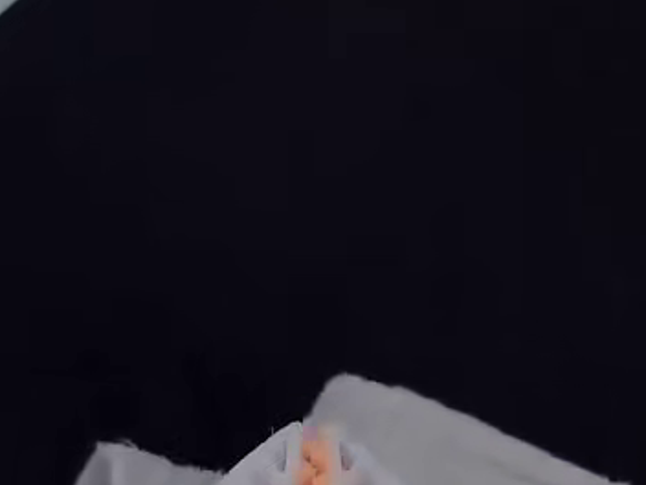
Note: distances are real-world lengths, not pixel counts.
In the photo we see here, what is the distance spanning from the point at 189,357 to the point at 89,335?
43 mm

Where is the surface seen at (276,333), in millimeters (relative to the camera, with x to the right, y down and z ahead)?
(-14, 27, 306)

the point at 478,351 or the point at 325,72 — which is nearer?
the point at 478,351

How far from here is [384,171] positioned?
340 millimetres

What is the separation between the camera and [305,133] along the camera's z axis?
36.7 centimetres

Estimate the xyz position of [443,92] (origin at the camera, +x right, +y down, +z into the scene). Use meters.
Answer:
(0.043, -0.054, 0.358)

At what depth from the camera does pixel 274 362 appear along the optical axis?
0.299 m

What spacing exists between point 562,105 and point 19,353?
8.11 inches

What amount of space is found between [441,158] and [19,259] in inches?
6.41

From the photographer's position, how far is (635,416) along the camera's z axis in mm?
247

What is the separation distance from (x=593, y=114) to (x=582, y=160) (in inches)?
0.84

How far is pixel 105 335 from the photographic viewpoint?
0.330 meters

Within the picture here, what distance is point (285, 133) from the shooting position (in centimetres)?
37.1

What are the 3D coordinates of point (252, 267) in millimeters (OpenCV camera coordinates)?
(-23, 8, 329)

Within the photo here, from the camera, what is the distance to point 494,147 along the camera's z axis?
331 mm

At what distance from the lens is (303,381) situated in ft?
0.953

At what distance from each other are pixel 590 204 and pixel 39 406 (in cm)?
18.7

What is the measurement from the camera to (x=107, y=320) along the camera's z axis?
1.098 ft

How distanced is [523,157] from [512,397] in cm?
9.3
